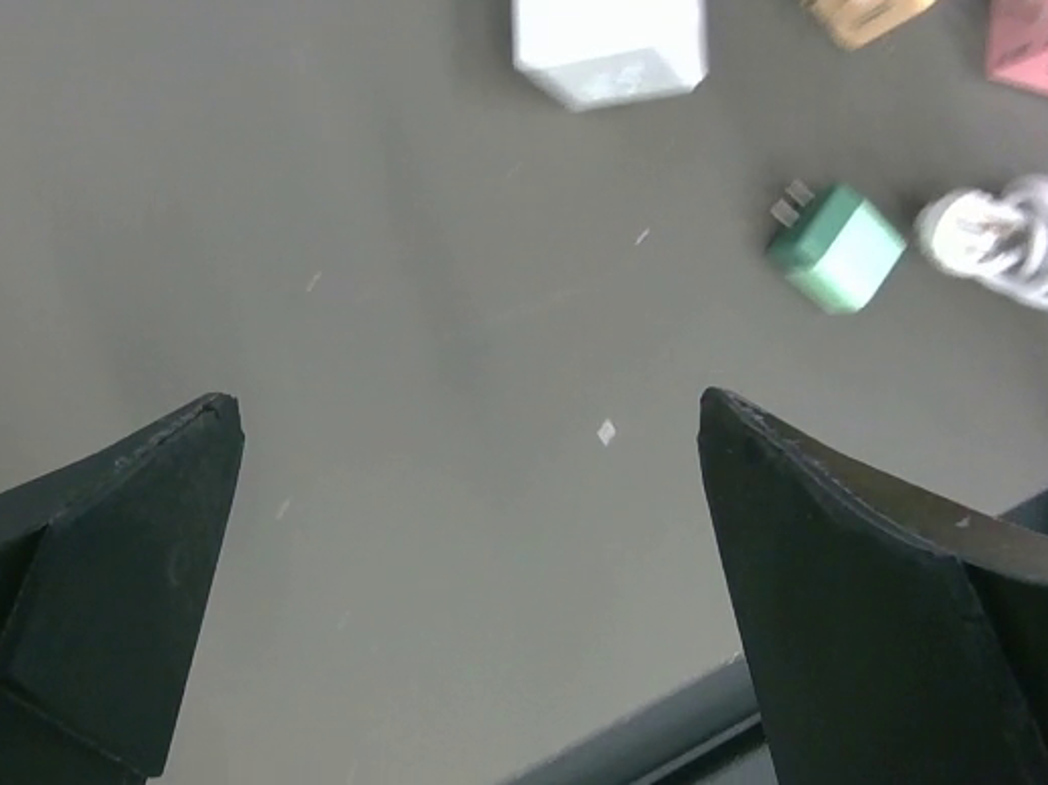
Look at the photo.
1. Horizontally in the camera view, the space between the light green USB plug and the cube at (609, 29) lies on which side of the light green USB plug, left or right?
Left
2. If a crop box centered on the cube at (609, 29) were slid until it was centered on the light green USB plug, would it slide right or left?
Right
